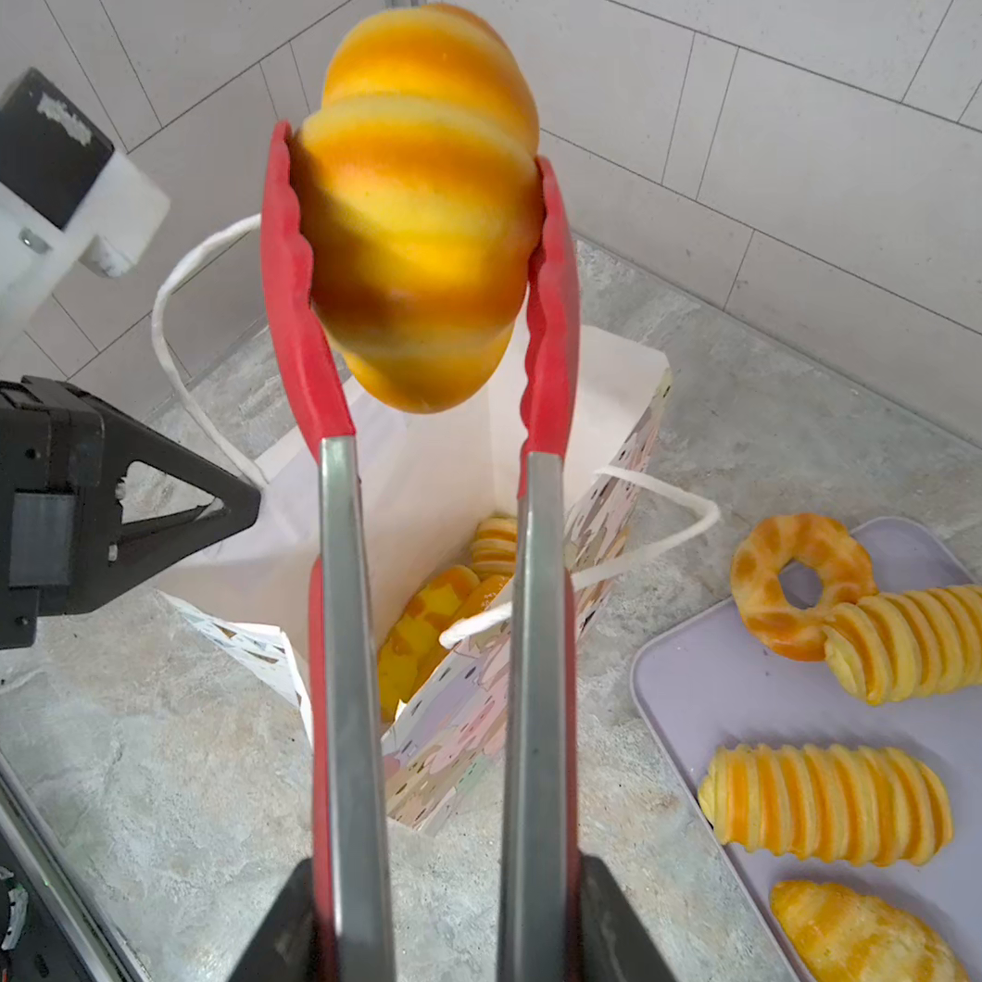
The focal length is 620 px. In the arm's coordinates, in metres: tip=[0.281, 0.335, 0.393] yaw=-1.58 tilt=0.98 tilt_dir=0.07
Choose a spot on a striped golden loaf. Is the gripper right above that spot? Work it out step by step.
Striped golden loaf: pixel (423, 208)
Where the gripper would land: (440, 898)
Offset right in the image ~ 0.000 m
Offset up in the image ~ 0.106 m
Image right, in the arm's axes = (cos(yaw), sin(yaw)) = (cos(-1.58), sin(-1.58)) = (-0.009, -1.000)
Image up, in the arm's axes = (-sin(yaw), cos(yaw)) = (1.000, -0.009)
Move = offset right * image right + offset up * image up = 0.000 * (-0.009, -1.000) + 0.106 * (1.000, -0.009) = (0.106, -0.001) m
New position = tip + move = (0.281, 0.335) + (0.106, -0.001) = (0.387, 0.334) m
Length of the move = sqrt(0.106**2 + (-0.001)**2) = 0.106 m
Lined up (within 0.02 m)? 0.106 >= 0.02, so no
